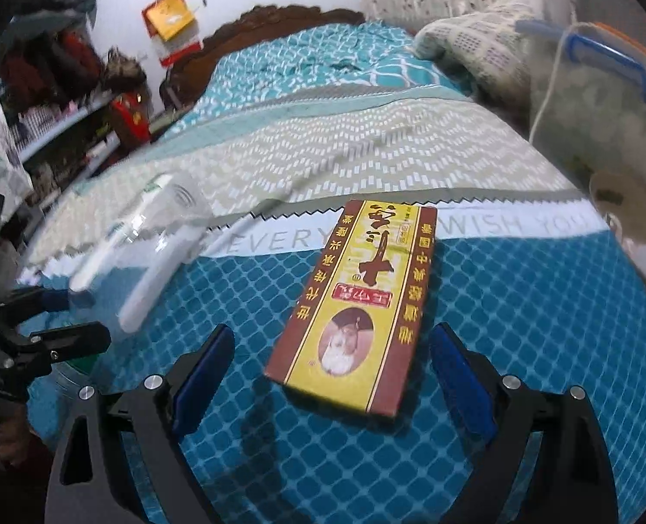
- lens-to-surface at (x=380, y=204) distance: 161 millimetres
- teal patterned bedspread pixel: (x=526, y=327)
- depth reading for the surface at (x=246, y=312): 160 millimetres
